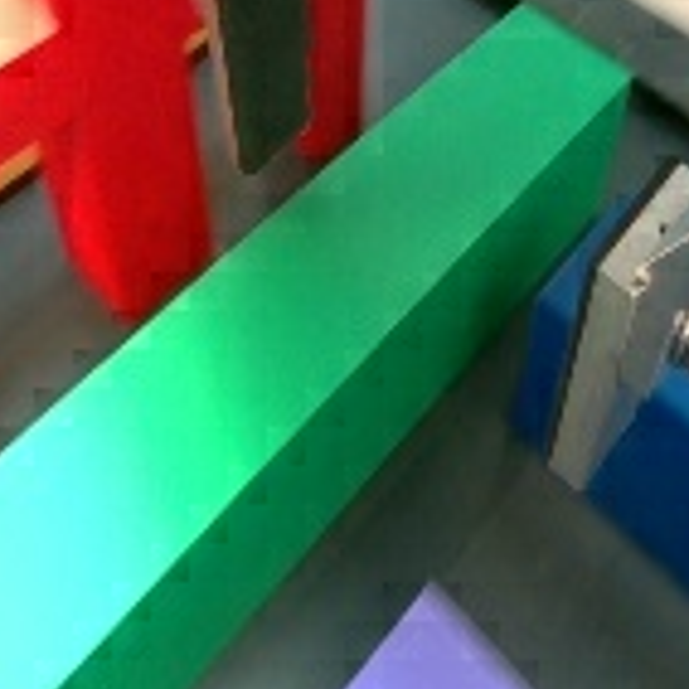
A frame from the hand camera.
Let me check the distance from the spot at (12, 152) to the spot at (414, 497). I need it in centimeters. Answer in JSON. -> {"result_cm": 10.4}
Which one's nearer, the spot at (157, 143) or the spot at (12, 152)? Answer in JSON. -> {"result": "spot at (12, 152)"}
What's the depth of the spot at (376, 36) in this frame? I need it in centimeters. Answer in JSON. -> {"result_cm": 27.4}
quick check: the spot at (414, 497) or the spot at (21, 278) closer to cam? Answer in JSON. -> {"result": "spot at (414, 497)"}
What's the camera depth reading for the spot at (366, 288)? I need it in centimeters. Answer in JSON. -> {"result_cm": 16.5}
The spot at (75, 123) and the spot at (21, 278): distance? I need it in centimeters. Answer in JSON. -> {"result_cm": 6.0}
What is the true 3D distance from the spot at (376, 36) to the spot at (366, 288)? I need it in centimeters. Answer in JSON. -> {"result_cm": 13.2}
What's the z-distance of the spot at (75, 123) from the camera? I need it in centimeters. Answer in JSON. -> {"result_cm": 16.9}
